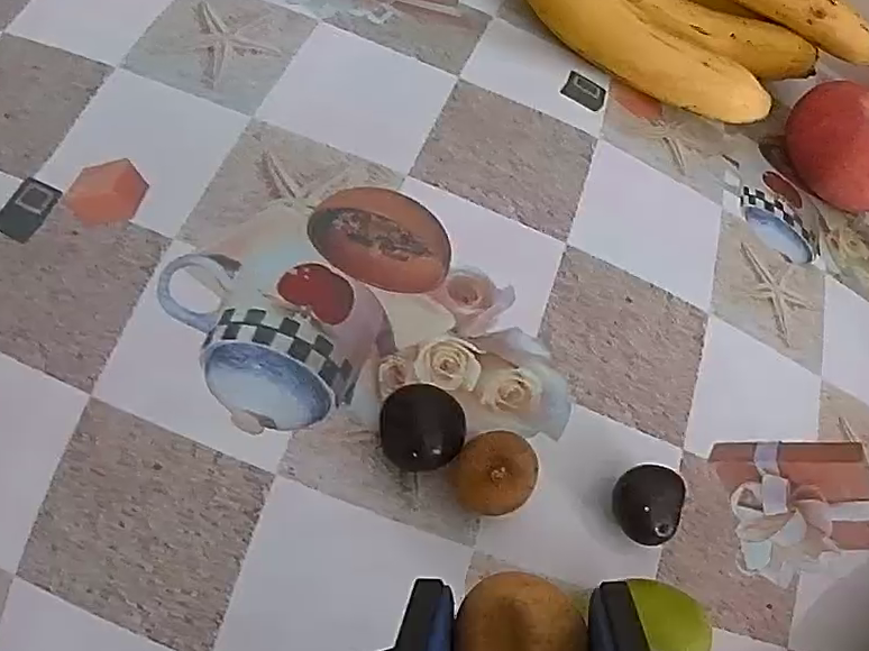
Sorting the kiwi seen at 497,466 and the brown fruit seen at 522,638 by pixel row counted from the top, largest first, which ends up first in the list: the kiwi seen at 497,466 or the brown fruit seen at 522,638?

the brown fruit

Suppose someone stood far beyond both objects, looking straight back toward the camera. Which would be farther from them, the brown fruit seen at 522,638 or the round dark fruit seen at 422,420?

the brown fruit

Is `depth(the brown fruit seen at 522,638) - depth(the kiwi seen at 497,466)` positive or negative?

negative

